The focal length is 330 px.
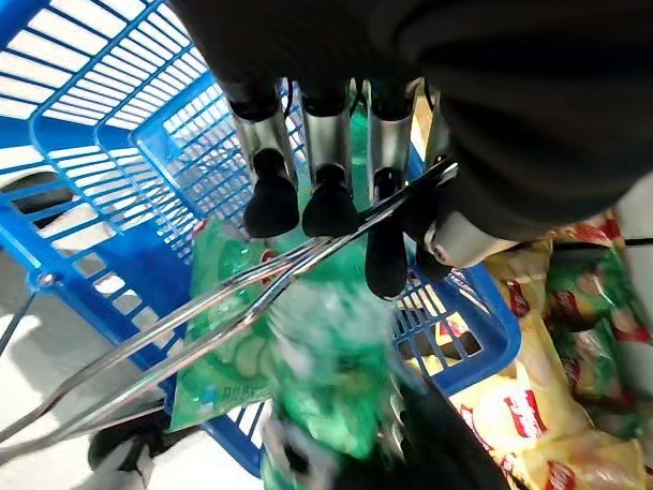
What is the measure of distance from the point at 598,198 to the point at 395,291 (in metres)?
0.07

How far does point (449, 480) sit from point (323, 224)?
0.11 meters

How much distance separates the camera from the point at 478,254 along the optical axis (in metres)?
0.10

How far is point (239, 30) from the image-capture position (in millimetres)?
71

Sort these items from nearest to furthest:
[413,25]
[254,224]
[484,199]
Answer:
1. [413,25]
2. [484,199]
3. [254,224]

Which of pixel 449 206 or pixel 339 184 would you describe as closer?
pixel 449 206

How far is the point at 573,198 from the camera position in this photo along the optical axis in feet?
0.21

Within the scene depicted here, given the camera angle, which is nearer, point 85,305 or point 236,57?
point 236,57

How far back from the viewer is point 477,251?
0.312 feet

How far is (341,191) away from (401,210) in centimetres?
2.5

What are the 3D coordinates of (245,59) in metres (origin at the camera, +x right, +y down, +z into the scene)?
(-0.018, -0.041, 0.078)

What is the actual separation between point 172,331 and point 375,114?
0.24m

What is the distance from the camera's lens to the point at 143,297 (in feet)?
1.01

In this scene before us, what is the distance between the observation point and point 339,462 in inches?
5.42

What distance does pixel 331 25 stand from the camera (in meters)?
0.07

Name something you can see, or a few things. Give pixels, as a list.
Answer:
- green snack bag (225, 312)

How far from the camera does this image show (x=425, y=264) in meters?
0.13

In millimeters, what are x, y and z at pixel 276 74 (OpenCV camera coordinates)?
(-12, -39, 81)
